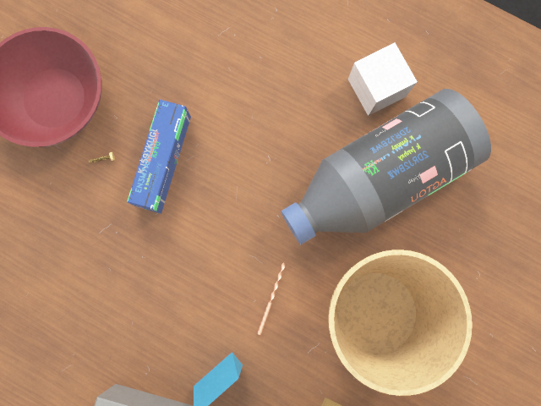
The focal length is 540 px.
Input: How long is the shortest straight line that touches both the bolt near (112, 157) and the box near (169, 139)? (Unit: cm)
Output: 2.9
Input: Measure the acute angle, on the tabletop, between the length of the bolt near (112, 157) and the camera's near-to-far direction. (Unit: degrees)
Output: 78
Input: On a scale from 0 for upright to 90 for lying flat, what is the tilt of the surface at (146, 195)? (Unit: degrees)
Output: 90
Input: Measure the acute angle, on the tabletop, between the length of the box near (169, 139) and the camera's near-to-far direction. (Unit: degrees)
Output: 17
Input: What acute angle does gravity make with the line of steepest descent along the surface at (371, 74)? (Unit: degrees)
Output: 90
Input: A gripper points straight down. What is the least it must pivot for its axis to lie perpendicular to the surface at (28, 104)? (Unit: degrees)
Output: 1
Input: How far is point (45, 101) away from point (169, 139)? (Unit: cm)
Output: 12.1
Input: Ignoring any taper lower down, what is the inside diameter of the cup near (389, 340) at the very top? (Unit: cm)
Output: 8.6
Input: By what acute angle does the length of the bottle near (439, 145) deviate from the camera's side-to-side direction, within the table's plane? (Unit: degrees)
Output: 31
